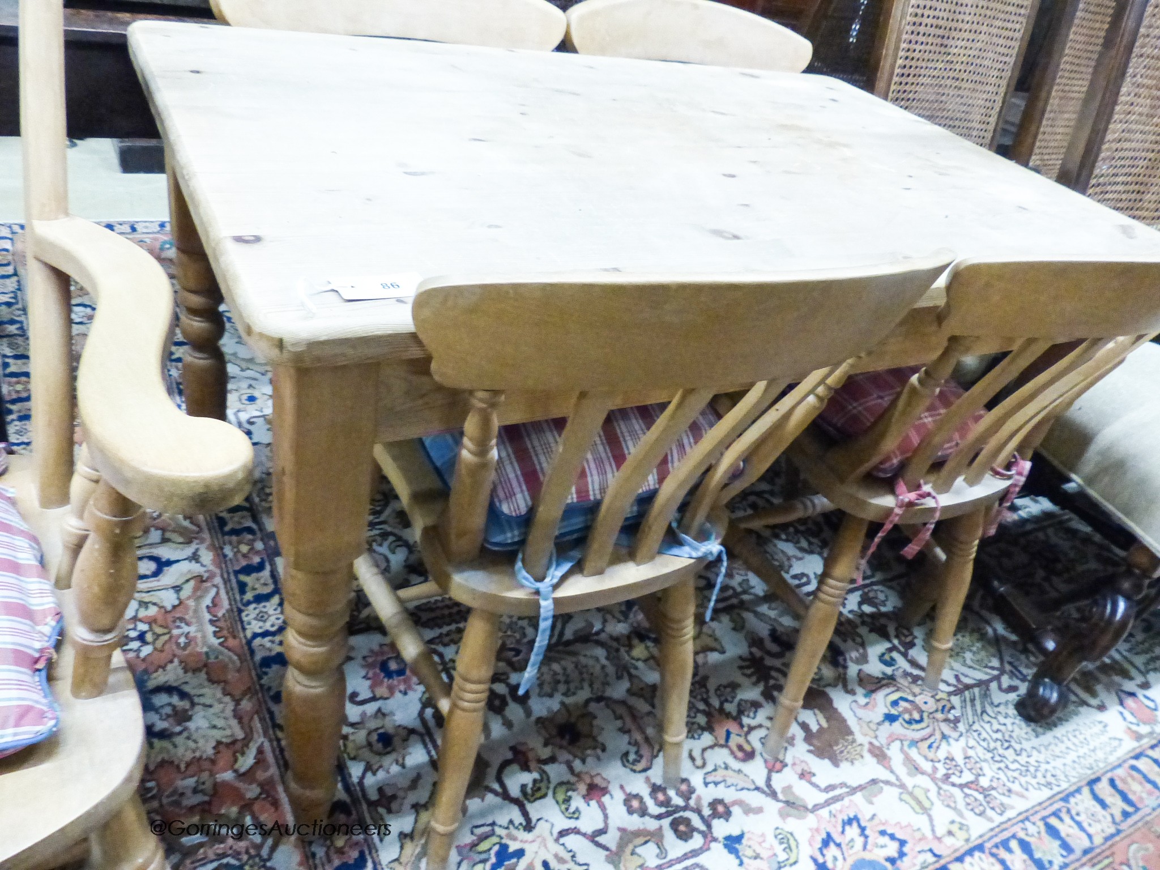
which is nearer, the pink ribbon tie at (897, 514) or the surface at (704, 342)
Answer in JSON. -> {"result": "surface at (704, 342)"}
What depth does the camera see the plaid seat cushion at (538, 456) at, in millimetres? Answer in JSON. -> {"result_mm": 1208}
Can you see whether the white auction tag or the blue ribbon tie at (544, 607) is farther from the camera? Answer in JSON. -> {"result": "blue ribbon tie"}
